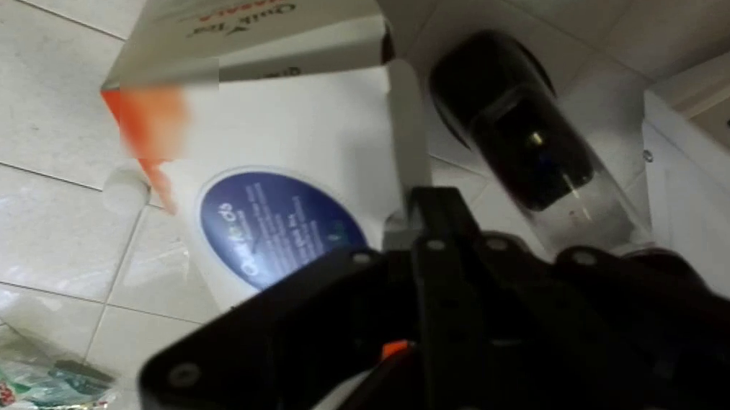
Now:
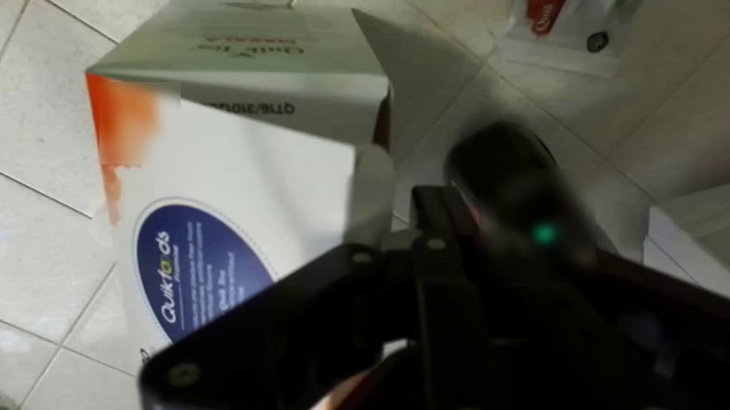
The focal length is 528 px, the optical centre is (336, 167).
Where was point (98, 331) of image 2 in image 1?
[136, 286]
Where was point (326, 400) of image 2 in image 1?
moved
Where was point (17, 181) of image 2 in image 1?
[25, 170]
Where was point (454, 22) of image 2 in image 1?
out of view
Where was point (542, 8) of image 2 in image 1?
out of view
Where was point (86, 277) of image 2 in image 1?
[112, 243]
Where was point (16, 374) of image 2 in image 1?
[74, 333]
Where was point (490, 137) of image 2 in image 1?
[469, 53]
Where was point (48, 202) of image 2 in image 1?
[59, 184]
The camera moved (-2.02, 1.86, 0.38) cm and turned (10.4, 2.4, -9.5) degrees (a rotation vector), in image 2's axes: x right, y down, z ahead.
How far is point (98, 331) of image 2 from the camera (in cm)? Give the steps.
Match in image 1: (136, 286)
Lens distortion: small
Corrected for the turn = (136, 286) rotated by (-10.4, -2.4, 9.5) degrees = (72, 355)
Parallax in x = 72 − 98 = -26 px
Pixels from centre = 72 − 336 = -264 px
Depth = (focal length × move right − pixels from centre × move ahead) / parallax = (528 × (-2.02) − (-264) × 0.38) / (-26) = (-1066.56 − (-100.32)) / (-26) = -966.24 / (-26) = 37.2 cm
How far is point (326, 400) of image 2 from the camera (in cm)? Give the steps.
Match in image 1: it moved, so can't triangulate
Depth ≈ 11.2 cm
